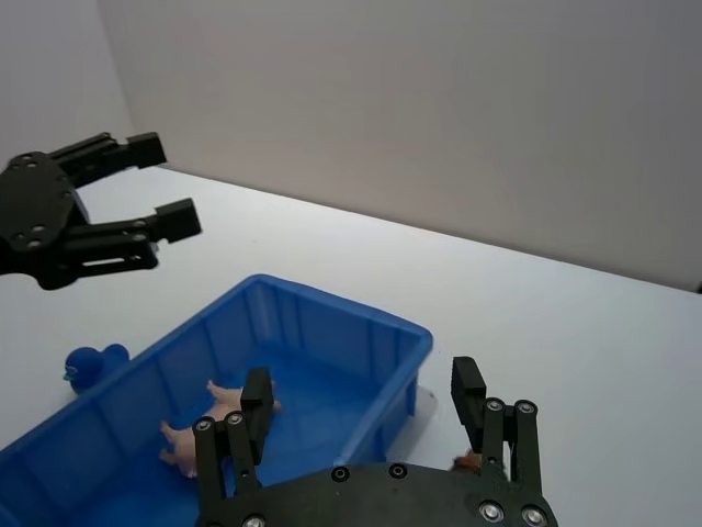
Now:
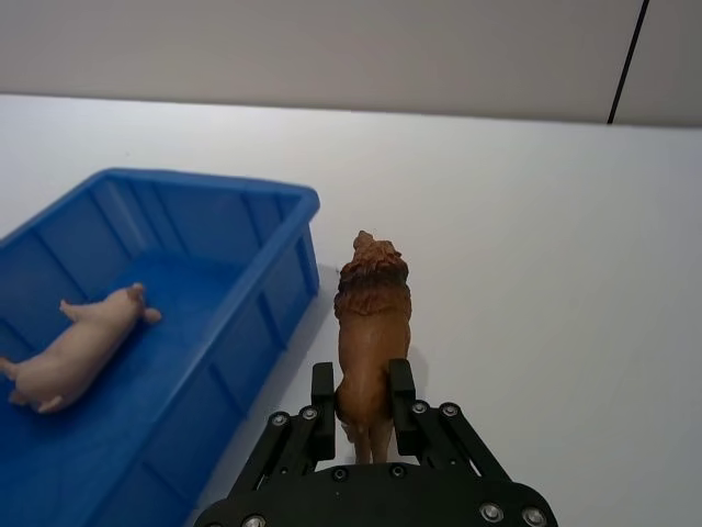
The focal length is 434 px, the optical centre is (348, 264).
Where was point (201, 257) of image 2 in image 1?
[316, 358]
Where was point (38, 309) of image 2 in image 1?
[190, 382]
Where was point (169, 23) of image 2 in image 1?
[310, 139]
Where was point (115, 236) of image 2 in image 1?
[251, 327]
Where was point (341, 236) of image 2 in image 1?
[437, 362]
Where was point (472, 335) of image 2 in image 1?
[551, 490]
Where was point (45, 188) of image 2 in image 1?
[188, 261]
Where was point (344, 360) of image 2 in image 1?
hidden
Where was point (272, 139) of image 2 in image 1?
[380, 252]
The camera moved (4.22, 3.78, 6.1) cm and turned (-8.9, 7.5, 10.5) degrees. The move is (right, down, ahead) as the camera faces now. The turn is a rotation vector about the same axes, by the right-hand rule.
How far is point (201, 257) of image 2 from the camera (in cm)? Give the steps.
Same point in image 1: (316, 358)
Lens distortion: small
With the camera's turn undone = (316, 358) rotated by (8.9, -7.5, -10.5) degrees = (271, 300)
Disparity in x = 271 - 201 = 70 px
Pixels from centre = 271 - 348 = -77 px
Depth = (focal length × move right - pixels from centre × move ahead) / disparity = (434 × 4.22 - (-77) × 6.1) / 70 = (1831.48 - (-469.7)) / 70 = 2301.18 / 70 = 32.9 cm
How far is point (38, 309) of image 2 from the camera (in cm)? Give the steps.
Same point in image 1: (190, 382)
Lens distortion: small
With the camera's turn undone = (190, 382) rotated by (8.9, -7.5, -10.5) degrees = (148, 349)
Disparity in x = 148 - 38 = 110 px
Pixels from centre = 148 - 348 = -200 px
Depth = (focal length × move right - pixels from centre × move ahead) / disparity = (434 × 4.22 - (-200) × 6.1) / 110 = (1831.48 - (-1220)) / 110 = 3051.48 / 110 = 27.7 cm
